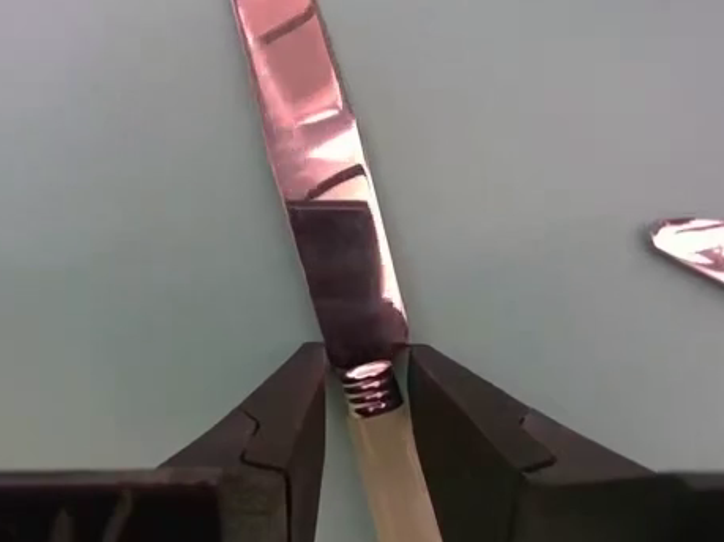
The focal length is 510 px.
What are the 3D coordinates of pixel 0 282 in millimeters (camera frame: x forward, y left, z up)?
(98, 73, -2)

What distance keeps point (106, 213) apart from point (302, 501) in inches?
2.68

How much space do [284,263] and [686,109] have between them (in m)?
0.088

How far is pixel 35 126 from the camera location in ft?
0.315

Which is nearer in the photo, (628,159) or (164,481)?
(164,481)

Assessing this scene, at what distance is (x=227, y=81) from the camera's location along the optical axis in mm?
100

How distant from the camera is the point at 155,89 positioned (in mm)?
98

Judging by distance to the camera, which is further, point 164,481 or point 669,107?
point 669,107

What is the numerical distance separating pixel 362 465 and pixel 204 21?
96 millimetres

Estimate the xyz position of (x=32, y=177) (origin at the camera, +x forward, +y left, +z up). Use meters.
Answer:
(0.097, 0.066, 0.019)

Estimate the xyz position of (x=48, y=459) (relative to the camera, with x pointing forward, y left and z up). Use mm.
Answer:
(101, 66, -40)

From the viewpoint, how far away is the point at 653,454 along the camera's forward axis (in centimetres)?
11.4

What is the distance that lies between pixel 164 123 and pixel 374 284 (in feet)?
0.173

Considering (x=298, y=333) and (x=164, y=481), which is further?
(x=298, y=333)

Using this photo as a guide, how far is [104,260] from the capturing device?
99 millimetres

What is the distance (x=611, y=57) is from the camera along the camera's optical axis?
0.107m

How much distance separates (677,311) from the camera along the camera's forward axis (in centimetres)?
11.2

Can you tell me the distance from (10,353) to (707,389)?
0.147 metres

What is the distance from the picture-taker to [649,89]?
10.8 centimetres

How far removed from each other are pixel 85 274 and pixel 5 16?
53 mm

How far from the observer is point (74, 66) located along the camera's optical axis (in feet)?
0.315
